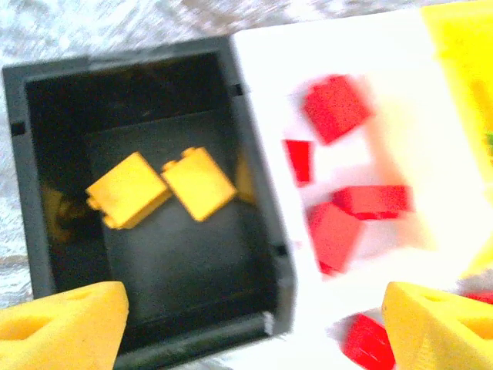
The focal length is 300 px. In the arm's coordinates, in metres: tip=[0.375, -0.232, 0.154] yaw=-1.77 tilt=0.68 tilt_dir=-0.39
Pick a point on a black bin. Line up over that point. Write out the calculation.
Black bin: at (209, 284)
Where the gripper would land: (226, 273)
Error right in the image ≈ -0.012 m
Error up in the image ≈ -0.008 m
Image right, in the arm's axes = (cos(yaw), sin(yaw)) = (cos(-1.77), sin(-1.77)) = (-0.198, -0.980)
Image up, in the arm's axes = (-sin(yaw), cos(yaw)) = (0.980, -0.198)
Move = error right × image right + error up × image up = -0.012 × (-0.198, -0.980) + (-0.008) × (0.980, -0.198) = (-0.005, 0.013) m
Target = tip + move = (0.375, -0.232) + (-0.005, 0.013) = (0.370, -0.219) m
Distance to move = √((-0.005)² + 0.013²) = 0.014 m
Lined up before the move (within 0.02 m)? 0.014 < 0.02, so yes
